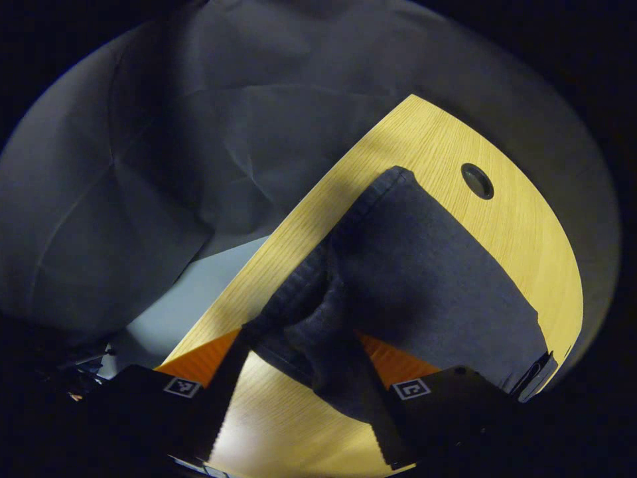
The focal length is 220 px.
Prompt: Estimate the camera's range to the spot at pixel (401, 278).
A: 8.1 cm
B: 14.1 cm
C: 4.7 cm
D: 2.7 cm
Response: B

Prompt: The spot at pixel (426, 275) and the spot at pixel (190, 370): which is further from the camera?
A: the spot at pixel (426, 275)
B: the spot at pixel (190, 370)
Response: A

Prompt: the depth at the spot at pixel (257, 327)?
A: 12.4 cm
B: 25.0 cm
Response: A

